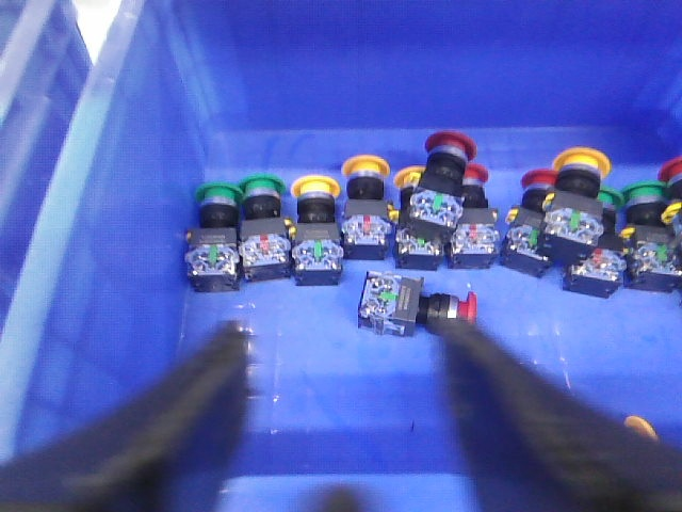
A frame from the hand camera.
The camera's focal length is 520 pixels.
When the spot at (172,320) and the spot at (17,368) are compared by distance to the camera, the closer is the spot at (17,368).
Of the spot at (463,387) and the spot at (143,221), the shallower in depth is the spot at (463,387).
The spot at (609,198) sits 15.5 inches from the camera.
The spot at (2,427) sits 7.3 inches from the camera.
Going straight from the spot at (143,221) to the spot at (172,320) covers 3.2 inches.
